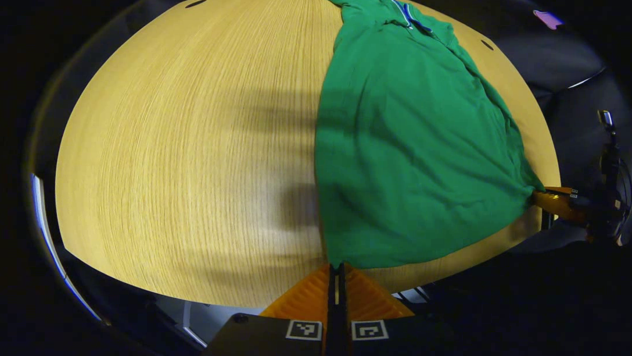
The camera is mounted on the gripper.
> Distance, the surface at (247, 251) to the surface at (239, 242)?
1.0 centimeters.
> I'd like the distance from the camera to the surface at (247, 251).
13.0 centimeters.
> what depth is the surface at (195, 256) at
12.3 centimeters.
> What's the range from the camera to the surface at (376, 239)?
14.1 centimeters.
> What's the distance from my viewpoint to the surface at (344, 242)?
14.3 centimeters.
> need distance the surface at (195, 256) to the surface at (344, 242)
13.2 centimeters.
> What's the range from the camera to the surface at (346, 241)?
14.3 centimeters.
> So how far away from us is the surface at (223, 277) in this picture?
12.3 centimeters.
